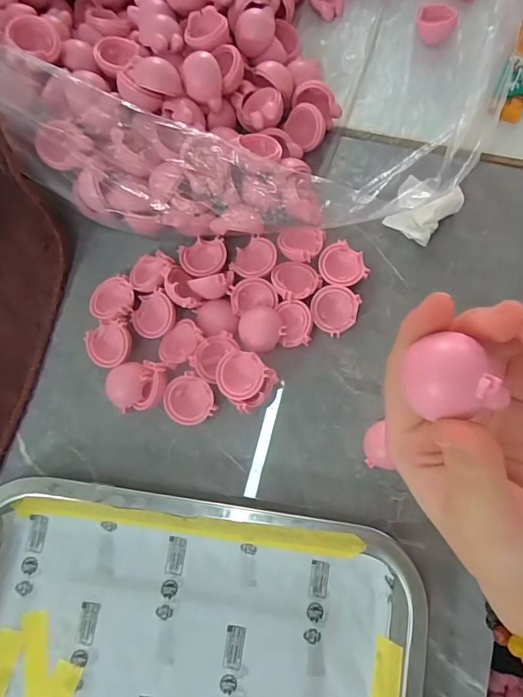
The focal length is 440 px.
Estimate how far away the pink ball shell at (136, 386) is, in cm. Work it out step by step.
Endpoints: (105, 382), (167, 382)
True size ≈ 3.9 cm
Size in the image = 167 − 105 = 62 px
Depth = focal length × true size / size in the image = 440 × 3.9 / 62 = 27.7 cm
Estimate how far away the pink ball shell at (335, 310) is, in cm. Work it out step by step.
Endpoints: (335, 284), (335, 336)
True size ≈ 3.3 cm
Size in the image = 336 − 284 = 52 px
Depth = focal length × true size / size in the image = 440 × 3.3 / 52 = 27.9 cm
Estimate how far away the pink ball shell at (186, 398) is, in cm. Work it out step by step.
Endpoints: (174, 377), (201, 422)
True size ≈ 3.2 cm
Size in the image = √((201 − 174)² + (422 − 377)²) = 52 px
Depth = focal length × true size / size in the image = 440 × 3.2 / 52 = 27.1 cm
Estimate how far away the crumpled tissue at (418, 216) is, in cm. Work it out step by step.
Endpoints: (459, 185), (425, 246)
True size ≈ 4.6 cm
Size in the image = √((459 − 425)² + (246 − 185)²) = 70 px
Depth = focal length × true size / size in the image = 440 × 4.6 / 70 = 28.9 cm
